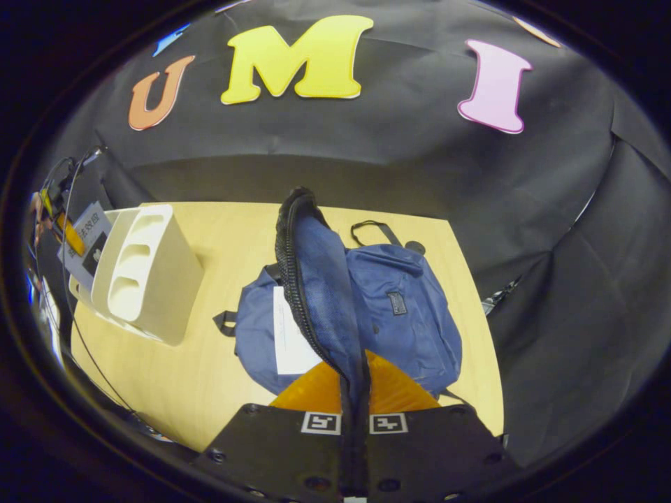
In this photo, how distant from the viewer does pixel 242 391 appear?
0.247m

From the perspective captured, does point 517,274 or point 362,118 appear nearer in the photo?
point 362,118

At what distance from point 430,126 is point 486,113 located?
0.124 m

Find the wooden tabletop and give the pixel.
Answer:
[168,392]

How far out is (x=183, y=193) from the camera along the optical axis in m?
0.534

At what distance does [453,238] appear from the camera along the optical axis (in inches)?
20.13

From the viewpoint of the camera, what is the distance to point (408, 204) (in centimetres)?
51.9

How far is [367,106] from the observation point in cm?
34.7

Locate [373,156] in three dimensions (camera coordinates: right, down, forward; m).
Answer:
(0.073, -0.220, 0.420)

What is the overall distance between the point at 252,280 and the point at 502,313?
0.870 metres

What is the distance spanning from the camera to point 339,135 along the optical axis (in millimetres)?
399

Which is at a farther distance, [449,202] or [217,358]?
[449,202]

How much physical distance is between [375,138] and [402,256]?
0.269 m

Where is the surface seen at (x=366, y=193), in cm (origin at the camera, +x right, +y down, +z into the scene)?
(7.0, -15.2, 50.5)

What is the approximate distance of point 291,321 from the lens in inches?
11.60

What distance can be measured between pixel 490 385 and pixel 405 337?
0.206 m

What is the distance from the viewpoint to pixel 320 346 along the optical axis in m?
0.107

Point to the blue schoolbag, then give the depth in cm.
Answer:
(399,314), 32.5 cm

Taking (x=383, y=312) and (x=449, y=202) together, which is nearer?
(x=383, y=312)
